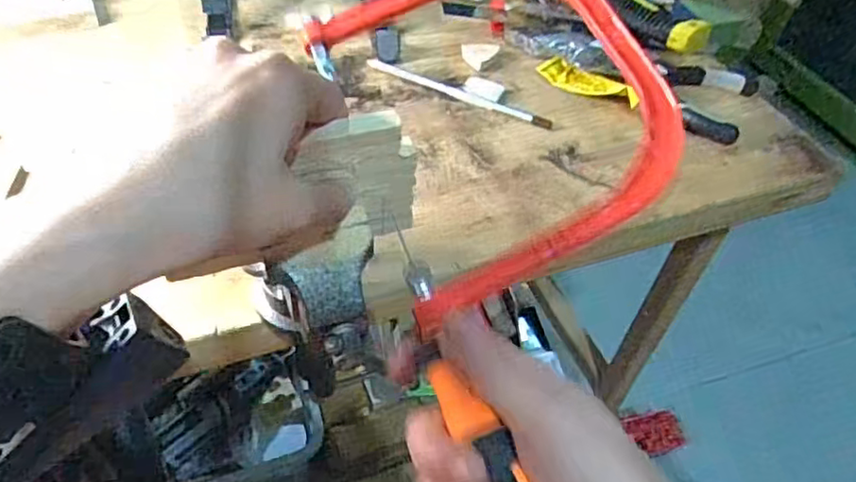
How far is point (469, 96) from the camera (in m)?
0.526
